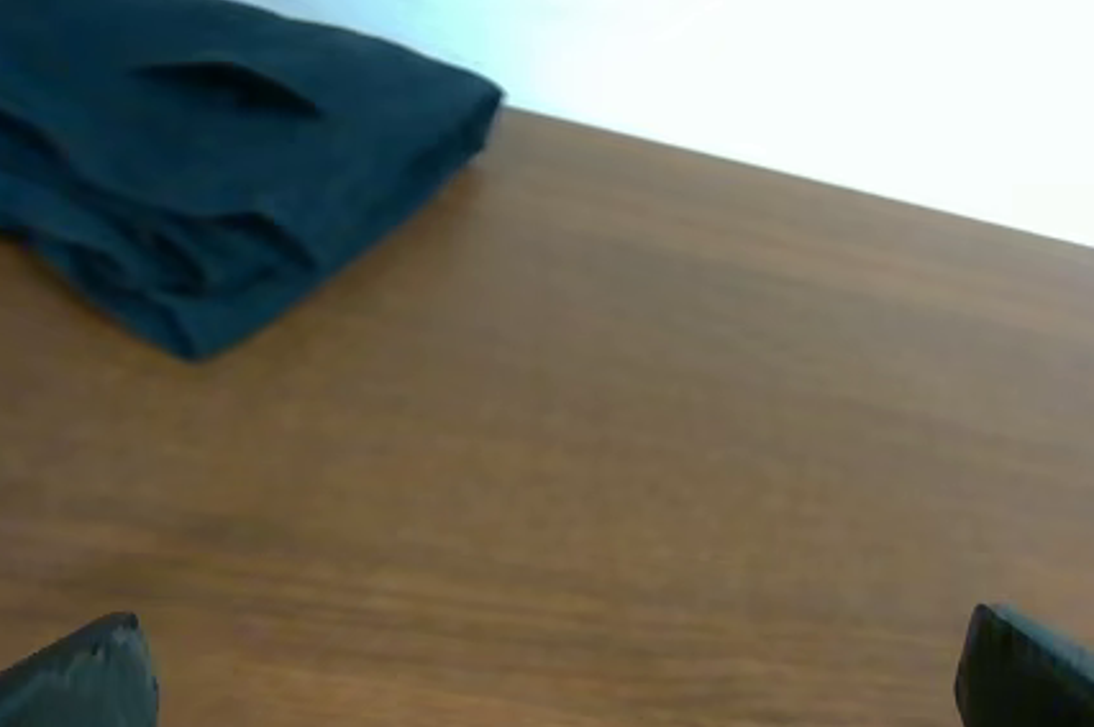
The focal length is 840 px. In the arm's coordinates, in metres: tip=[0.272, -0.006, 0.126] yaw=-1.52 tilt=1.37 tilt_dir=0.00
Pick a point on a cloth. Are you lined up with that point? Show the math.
Cloth: pixel (75, 106)
Spot straight below the gripper: below the picture
Gap right in the picture ~ -0.193 m
Gap up in the picture ~ 0.287 m
Picture right, in the arm's axes = (cos(yaw), sin(yaw)) = (cos(-1.52), sin(-1.52)) = (0.051, -0.999)
Picture up, in the arm's axes = (-sin(yaw), cos(yaw)) = (0.999, 0.051)
Move = gap right * picture right + gap up * picture up = -0.193 * (0.051, -0.999) + 0.287 * (0.999, 0.051) = (0.277, 0.207) m
Target = tip + move = (0.272, -0.006) + (0.277, 0.207) = (0.549, 0.201) m
Distance to move = sqrt(0.277**2 + 0.207**2) = 0.346 m
Lined up (within 0.02 m)? 0.346 >= 0.02, so no
